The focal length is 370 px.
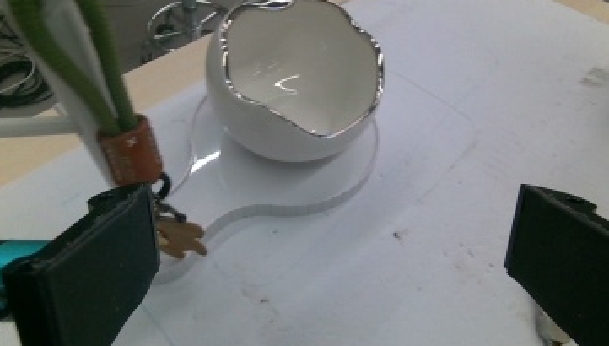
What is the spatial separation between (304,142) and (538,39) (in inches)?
16.06

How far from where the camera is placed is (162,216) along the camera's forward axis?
20.2 centimetres

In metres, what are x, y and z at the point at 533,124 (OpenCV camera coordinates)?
(0.236, -0.050, 0.381)

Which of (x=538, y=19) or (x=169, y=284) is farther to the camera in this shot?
(x=538, y=19)

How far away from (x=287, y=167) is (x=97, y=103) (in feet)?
0.588

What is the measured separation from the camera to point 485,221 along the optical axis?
0.304m

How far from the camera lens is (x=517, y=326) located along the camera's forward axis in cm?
25.5

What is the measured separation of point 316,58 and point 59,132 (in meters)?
0.221

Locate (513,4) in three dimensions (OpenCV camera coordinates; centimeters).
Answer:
(29.8, -24.1, 52.9)

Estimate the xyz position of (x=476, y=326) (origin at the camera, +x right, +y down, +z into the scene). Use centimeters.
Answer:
(11.8, 10.6, 25.2)

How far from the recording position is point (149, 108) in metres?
0.344

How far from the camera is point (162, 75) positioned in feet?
1.312

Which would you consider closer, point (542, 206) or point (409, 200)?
point (542, 206)

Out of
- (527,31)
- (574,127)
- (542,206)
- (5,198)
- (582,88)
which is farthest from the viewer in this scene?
(527,31)

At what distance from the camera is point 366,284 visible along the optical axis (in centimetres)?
26.3

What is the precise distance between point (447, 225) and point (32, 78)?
143.8cm

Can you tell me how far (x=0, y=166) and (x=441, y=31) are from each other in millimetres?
498

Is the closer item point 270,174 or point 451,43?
point 270,174

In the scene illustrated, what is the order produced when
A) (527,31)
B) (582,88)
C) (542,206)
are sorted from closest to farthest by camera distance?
1. (542,206)
2. (582,88)
3. (527,31)

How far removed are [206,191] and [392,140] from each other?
6.98 inches

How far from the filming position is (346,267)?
26.8cm

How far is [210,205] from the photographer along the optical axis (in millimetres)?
276

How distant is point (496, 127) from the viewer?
0.373m
